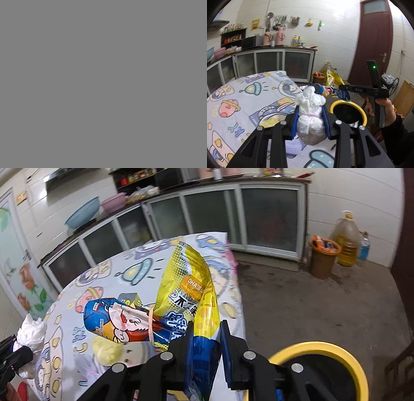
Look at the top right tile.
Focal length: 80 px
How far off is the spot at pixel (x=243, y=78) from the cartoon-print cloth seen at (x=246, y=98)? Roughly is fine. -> About 30 centimeters apart.
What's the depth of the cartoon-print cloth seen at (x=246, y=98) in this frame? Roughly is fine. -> It's roughly 34 centimeters from the lens.
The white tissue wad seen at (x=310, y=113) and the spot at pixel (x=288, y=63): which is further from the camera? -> It's the spot at pixel (x=288, y=63).
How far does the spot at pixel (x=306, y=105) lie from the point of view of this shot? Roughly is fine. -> I'd estimate 11 centimeters.
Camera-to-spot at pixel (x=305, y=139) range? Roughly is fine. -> 9 centimeters or so.
